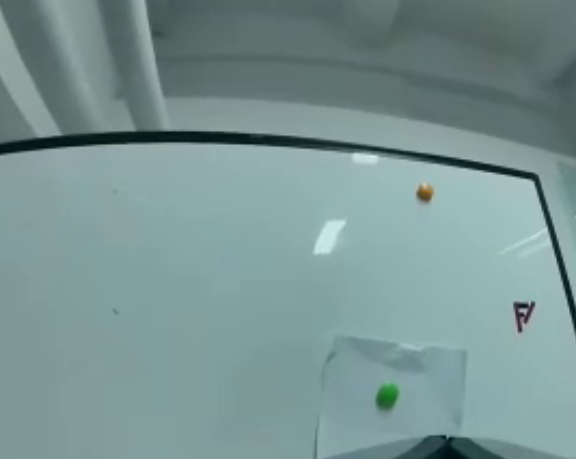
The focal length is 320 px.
Input: How far off is the whiteboard seen at [188, 354] from the surface at [264, 315]?
[A] 6 cm
[B] 11 cm
Output: B
Input: Distance of the whiteboard seen at [188, 354] from the lens?
[A] 42 cm
[B] 90 cm
[C] 61 cm
[D] 131 cm
Output: A
Input: Depth check: which is nearer the camera, the surface at [328, 416] or the surface at [395, 72]?
[A] the surface at [395, 72]
[B] the surface at [328, 416]
Output: B
Input: Which one is closer to the lens, the surface at [208, 78] or the surface at [533, 350], in this image?
[A] the surface at [208, 78]
[B] the surface at [533, 350]
Output: B
Input: How far is the surface at [208, 78] from the surface at [328, 416]?
[A] 170 cm
[B] 119 cm
[C] 84 cm
Output: A
